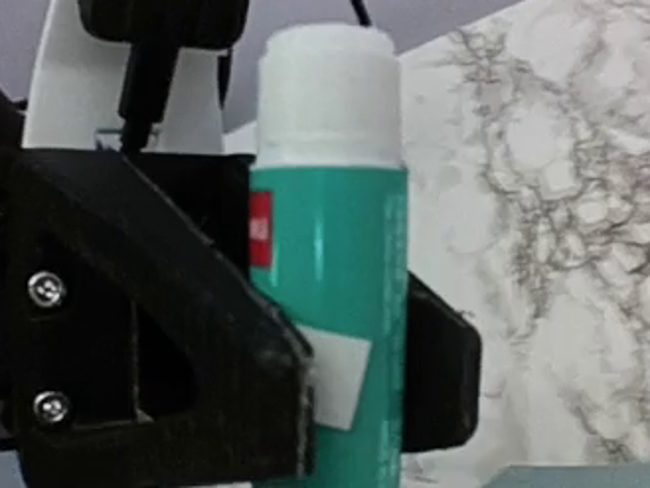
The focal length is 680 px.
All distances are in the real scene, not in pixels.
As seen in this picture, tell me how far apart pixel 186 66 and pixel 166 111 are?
0.012 m

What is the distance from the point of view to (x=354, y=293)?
7.8cm

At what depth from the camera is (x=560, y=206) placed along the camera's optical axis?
47.8 cm

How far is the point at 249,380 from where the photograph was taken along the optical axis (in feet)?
0.239

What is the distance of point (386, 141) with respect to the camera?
0.263 ft

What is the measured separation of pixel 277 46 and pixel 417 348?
4.2 centimetres

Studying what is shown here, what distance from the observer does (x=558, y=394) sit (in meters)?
0.391

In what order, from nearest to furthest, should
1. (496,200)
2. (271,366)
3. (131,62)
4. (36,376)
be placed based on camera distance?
1. (271,366)
2. (36,376)
3. (131,62)
4. (496,200)

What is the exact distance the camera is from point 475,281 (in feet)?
1.542

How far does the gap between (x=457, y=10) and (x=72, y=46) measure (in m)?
0.642

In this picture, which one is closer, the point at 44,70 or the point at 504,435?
the point at 44,70

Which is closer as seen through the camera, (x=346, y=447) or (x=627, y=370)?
(x=346, y=447)

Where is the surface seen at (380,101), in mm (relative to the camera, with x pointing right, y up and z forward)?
(7, 17, 80)

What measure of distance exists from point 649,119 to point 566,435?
0.264 m

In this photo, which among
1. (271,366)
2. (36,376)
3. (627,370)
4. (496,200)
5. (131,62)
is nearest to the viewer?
(271,366)

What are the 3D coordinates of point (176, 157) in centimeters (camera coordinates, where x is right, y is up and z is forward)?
(-3.1, 1.8, 14.1)

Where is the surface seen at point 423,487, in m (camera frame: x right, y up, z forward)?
(0.060, -0.146, 0.391)

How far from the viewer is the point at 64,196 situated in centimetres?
10.5

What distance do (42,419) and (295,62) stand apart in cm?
7.9

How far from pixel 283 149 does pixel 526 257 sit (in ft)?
1.354

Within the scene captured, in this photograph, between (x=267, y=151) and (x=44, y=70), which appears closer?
(x=267, y=151)

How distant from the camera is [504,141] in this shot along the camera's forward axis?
0.543 m

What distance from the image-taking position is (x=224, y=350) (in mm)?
76
